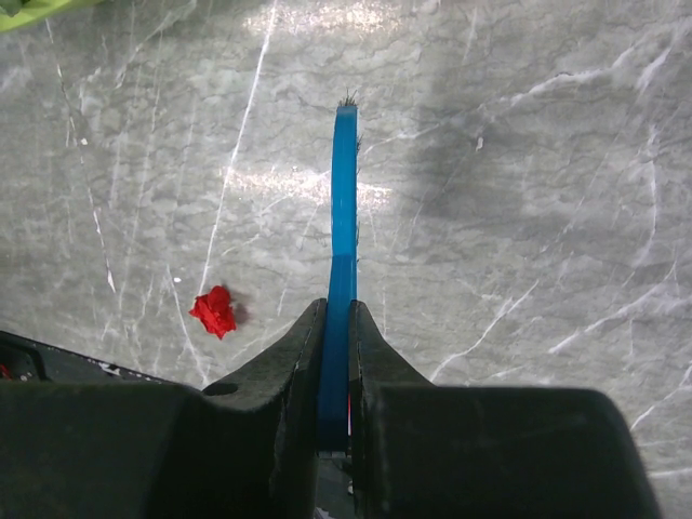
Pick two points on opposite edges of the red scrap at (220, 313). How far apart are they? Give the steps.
Real size ≈ 4.0 cm
Endpoints: (202, 295), (234, 327)
Size in the image = √((234 − 202)² + (327 − 295)²) = 45 px
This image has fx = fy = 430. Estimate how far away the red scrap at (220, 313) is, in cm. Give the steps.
Depth = focal length × real size / size in the image = 430 × 4.0 / 45 = 38.2 cm
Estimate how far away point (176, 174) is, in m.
0.346
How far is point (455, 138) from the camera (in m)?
0.265
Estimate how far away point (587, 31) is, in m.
0.222
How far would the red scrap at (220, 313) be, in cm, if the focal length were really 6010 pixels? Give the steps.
Depth = focal length × real size / size in the image = 6010 × 4.0 / 45 = 534.2 cm
